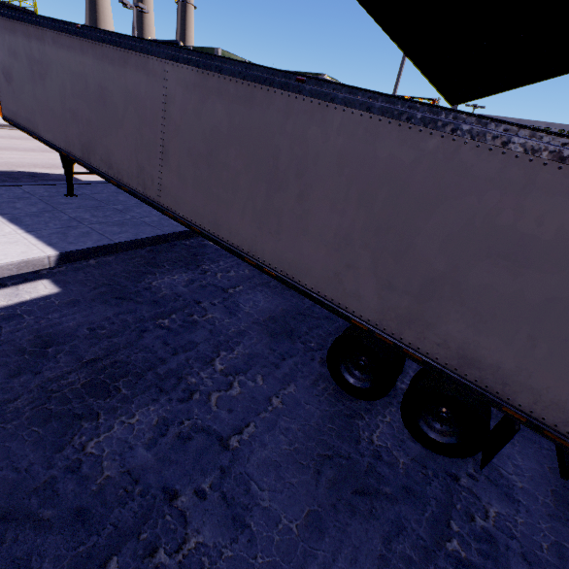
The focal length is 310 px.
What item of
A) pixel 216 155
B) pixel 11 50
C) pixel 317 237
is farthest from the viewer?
pixel 11 50

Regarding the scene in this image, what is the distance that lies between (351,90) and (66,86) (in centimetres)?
701

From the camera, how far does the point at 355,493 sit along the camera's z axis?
145 inches

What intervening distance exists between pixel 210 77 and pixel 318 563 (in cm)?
626

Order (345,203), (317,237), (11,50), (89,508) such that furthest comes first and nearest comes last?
(11,50) > (317,237) > (345,203) > (89,508)

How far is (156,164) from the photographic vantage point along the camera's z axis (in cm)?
599

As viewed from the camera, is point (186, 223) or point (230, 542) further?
point (186, 223)

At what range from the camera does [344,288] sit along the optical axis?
14.5 feet

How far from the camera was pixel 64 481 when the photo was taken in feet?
10.4

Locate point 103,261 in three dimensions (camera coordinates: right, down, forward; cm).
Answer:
(-391, -51, 677)

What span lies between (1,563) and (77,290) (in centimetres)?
408

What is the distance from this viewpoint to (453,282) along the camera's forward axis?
3576mm

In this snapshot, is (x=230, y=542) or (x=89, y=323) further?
(x=89, y=323)

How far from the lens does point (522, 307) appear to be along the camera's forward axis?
326 cm

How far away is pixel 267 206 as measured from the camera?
4779mm

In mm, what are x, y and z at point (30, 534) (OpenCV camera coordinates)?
(-2198, 2162, 2788)

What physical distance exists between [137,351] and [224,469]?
7.44 feet

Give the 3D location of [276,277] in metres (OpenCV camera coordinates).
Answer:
(-0.13, -0.13, 5.05)

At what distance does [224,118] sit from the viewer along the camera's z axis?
15.6 feet

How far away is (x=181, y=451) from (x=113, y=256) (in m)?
4.99

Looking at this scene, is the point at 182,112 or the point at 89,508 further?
the point at 182,112

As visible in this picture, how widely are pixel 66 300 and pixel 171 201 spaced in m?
2.53

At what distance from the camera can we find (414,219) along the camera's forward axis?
363cm
